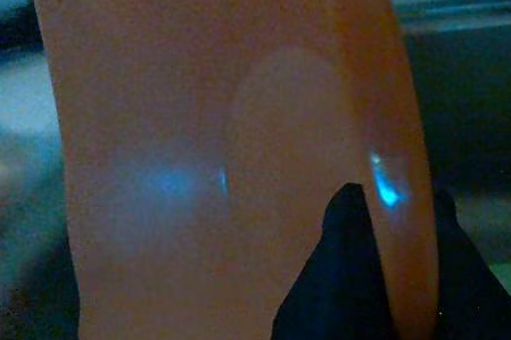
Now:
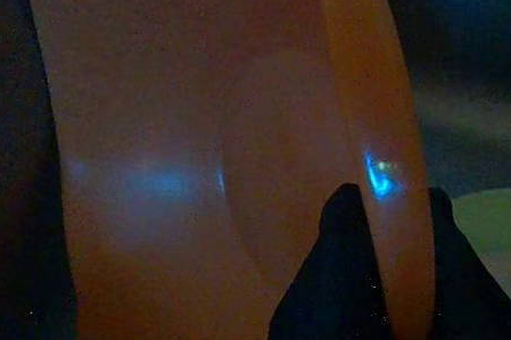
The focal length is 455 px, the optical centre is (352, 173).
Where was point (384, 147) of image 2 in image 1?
moved
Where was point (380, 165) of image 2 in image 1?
moved
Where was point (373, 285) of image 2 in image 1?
on the gripper
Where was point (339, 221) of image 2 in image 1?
on the gripper
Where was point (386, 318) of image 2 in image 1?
on the gripper
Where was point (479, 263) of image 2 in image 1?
on the gripper
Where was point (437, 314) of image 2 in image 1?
on the gripper
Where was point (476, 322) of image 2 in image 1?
on the gripper
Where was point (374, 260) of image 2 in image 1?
on the gripper
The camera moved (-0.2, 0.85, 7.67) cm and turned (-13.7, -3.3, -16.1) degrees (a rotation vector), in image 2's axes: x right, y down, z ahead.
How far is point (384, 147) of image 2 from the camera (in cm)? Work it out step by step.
Same point in image 1: it moved, so can't triangulate
Depth ≈ 6.4 cm
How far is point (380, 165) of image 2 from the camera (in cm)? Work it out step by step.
Same point in image 1: it moved, so can't triangulate
Depth ≈ 6.4 cm
